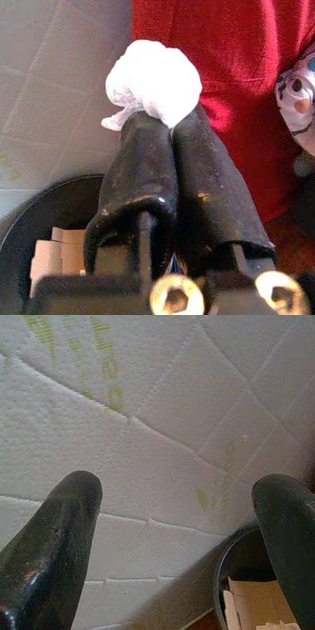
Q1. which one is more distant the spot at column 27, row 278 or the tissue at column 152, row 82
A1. spot at column 27, row 278

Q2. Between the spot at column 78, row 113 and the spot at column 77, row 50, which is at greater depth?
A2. spot at column 78, row 113

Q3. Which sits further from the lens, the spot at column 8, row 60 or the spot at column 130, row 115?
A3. spot at column 8, row 60

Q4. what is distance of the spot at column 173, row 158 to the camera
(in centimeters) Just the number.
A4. 6.5

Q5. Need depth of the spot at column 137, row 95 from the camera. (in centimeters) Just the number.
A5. 7.4

